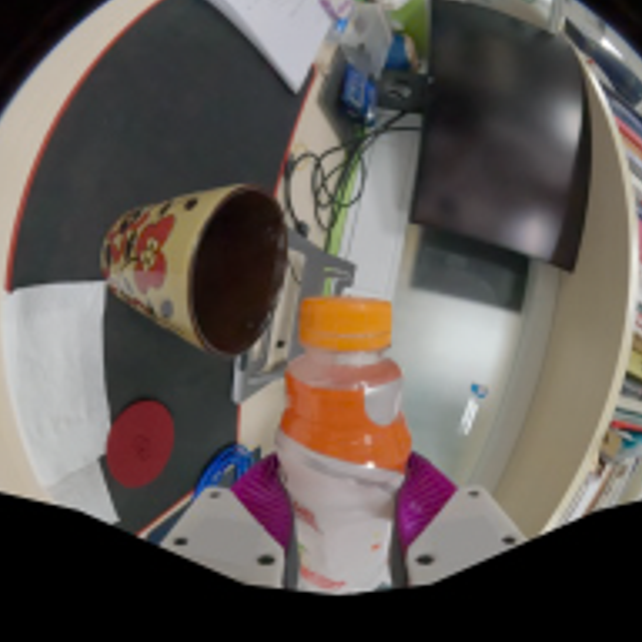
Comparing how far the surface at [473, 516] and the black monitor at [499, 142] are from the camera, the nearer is the surface at [473, 516].
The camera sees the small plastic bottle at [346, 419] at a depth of four inches.
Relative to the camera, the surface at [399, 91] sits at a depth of sixteen inches.
